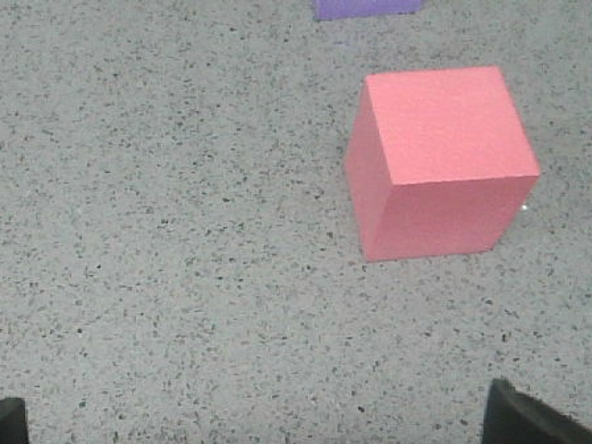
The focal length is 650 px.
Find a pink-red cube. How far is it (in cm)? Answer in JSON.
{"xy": [440, 159], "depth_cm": 25.7}
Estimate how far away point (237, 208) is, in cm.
31.2
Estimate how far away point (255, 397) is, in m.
0.27
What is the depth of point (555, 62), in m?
0.36
